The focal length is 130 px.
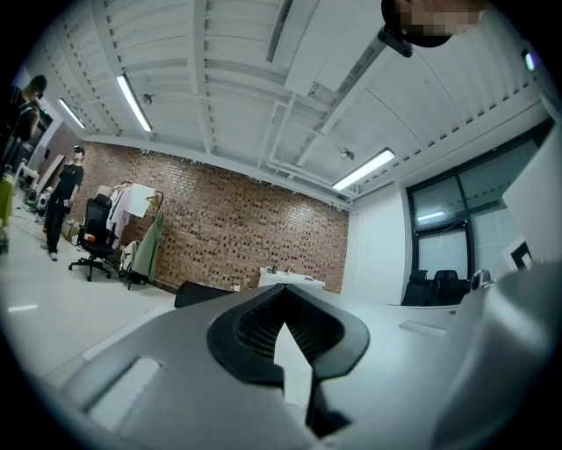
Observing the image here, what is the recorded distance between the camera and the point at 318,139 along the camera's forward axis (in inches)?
64.15

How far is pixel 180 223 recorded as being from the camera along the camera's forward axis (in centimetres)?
191.2

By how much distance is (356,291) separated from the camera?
2.125 meters

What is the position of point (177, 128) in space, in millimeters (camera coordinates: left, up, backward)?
(2028, 1807, -1850)

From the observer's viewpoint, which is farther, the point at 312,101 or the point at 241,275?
the point at 241,275

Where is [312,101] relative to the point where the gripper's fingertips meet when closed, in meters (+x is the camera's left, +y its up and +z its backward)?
(-0.357, 1.531, -1.164)

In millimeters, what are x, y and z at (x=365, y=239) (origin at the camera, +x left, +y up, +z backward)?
(-1631, -348, -2337)

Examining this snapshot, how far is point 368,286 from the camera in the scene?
1.942 meters

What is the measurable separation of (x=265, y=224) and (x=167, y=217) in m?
1.748

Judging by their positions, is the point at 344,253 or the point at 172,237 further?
the point at 344,253

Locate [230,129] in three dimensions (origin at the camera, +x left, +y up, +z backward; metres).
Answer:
(0.878, 1.562, -1.896)

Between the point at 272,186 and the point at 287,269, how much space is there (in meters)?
1.588

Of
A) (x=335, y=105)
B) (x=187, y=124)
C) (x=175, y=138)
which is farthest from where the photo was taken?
(x=175, y=138)

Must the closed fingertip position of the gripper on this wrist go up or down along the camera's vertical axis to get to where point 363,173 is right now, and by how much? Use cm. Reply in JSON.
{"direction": "up", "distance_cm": 76.7}

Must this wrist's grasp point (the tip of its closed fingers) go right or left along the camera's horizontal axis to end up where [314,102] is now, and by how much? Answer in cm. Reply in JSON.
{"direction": "right", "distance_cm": 39.0}

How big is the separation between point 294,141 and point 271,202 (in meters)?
1.152

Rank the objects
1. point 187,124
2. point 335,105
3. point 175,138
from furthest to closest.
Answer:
point 175,138
point 187,124
point 335,105

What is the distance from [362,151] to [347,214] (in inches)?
61.02

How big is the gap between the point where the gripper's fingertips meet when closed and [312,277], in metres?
2.560

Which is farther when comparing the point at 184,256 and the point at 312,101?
the point at 184,256

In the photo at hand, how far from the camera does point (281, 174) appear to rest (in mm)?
2659

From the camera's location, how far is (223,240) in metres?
2.076

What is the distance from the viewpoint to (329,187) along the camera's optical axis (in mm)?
2484

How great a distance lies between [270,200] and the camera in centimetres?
247.1

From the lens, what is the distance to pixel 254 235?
2.243 meters

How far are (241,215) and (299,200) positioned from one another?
1.198 metres

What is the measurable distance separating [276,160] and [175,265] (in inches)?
95.89
